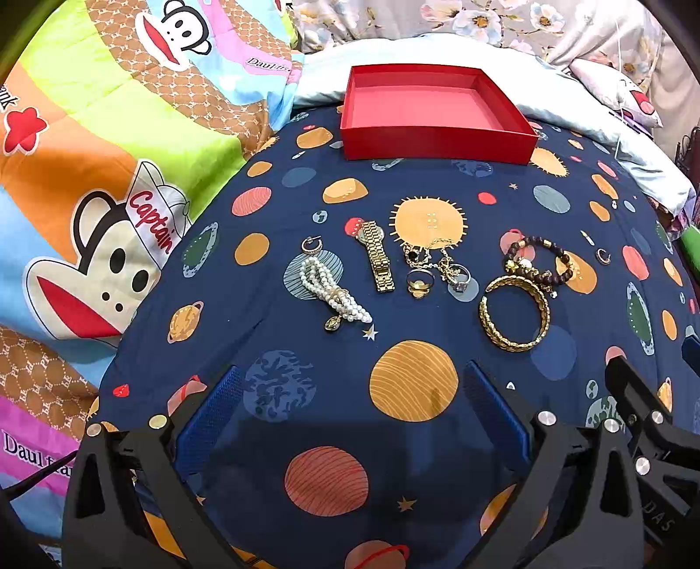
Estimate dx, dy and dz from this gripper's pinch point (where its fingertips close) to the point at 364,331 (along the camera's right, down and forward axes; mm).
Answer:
(10, -3, 47)

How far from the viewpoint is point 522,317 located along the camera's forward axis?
16.5 cm

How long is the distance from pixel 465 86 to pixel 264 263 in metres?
0.47

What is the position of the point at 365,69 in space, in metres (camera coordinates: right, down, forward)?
(0.027, -0.379, 0.365)

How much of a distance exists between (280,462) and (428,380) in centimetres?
10.4

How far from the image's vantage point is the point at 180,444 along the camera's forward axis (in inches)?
2.24

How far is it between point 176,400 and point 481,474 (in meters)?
0.21

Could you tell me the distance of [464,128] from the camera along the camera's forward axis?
0.24 m

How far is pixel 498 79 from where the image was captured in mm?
444

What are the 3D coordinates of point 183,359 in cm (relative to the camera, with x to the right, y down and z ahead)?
(-13.3, 6.0, 17.9)

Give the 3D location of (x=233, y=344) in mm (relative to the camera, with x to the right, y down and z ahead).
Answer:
(-86, 45, 182)

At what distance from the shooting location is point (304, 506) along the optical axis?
0.11 m

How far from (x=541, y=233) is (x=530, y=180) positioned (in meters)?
0.09

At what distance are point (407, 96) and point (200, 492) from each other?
1.826ft

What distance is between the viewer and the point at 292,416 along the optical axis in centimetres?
14.9

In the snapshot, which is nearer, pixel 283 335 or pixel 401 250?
pixel 283 335

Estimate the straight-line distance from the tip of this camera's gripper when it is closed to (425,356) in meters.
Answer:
0.06

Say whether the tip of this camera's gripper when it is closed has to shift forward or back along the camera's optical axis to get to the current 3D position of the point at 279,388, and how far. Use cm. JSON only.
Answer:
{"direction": "forward", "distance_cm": 3.0}

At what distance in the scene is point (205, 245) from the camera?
24.9 cm

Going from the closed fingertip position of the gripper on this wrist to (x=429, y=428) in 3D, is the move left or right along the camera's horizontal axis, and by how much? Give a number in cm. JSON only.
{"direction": "right", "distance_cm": 4.6}

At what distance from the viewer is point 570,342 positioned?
5.76 inches

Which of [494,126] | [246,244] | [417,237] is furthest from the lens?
[494,126]

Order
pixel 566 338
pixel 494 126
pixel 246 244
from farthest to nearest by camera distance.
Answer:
pixel 494 126, pixel 246 244, pixel 566 338

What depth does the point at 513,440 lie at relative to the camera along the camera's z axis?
0.06m

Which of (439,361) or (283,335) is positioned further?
(283,335)

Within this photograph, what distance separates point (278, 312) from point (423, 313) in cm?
10.5

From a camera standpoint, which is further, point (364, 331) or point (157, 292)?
point (157, 292)
